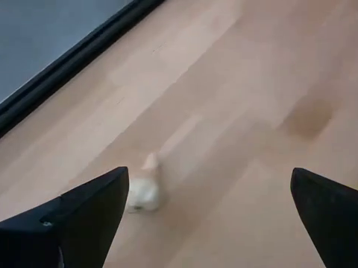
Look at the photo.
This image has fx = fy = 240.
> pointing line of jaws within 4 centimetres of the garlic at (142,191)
no
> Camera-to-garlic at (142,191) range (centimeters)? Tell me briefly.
Somewhere near 23.9 centimetres.
